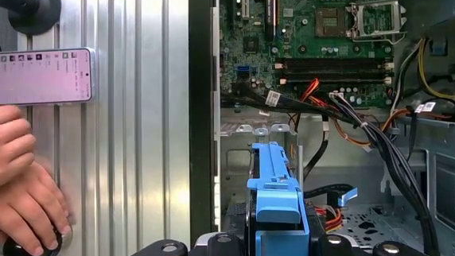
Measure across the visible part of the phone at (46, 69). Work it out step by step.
Real span ≈ 7.6 cm
Edges: (45, 50), (48, 103)
Span in pixels = √((48 − 45)² + (103 − 50)²) = 53 px
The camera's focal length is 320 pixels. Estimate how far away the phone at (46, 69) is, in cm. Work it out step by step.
Depth = focal length × real span / span in pixels = 320 × 7.6 / 53 = 45.9 cm
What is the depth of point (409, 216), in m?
0.395
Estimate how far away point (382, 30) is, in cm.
42.8
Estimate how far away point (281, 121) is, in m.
0.411
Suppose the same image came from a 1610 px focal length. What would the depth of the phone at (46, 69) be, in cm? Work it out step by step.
Depth = focal length × real span / span in pixels = 1610 × 7.6 / 53 = 230.9 cm
